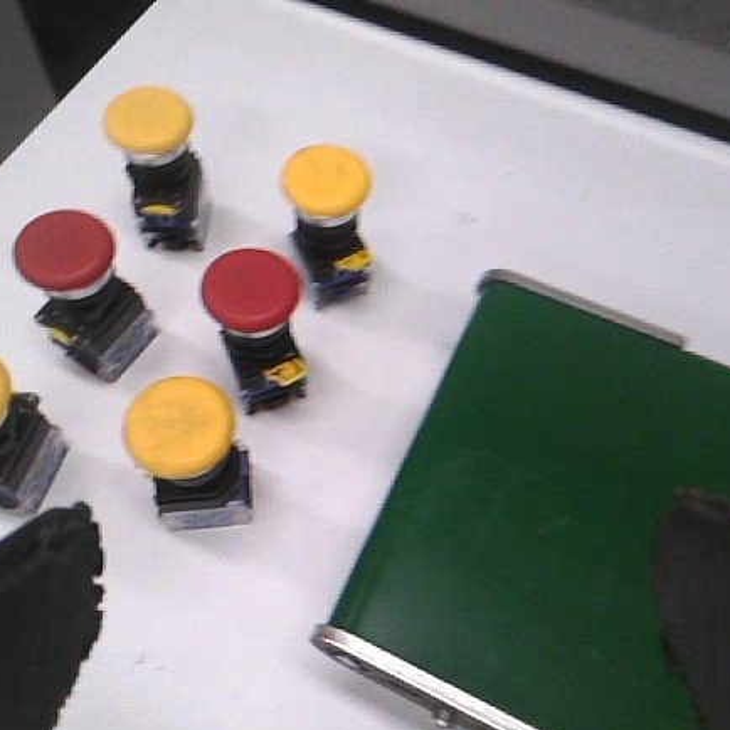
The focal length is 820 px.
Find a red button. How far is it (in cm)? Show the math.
Pixel: (251, 286)
Endpoints: (201, 290), (300, 290)
Size in pixels = 300 − 201 = 99 px
True size ≈ 3.7 cm
Depth = focal length × true size / size in pixels = 820 × 3.7 / 99 = 30.6 cm
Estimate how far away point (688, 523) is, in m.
0.10
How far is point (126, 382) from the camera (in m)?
0.37
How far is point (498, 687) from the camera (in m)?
0.25
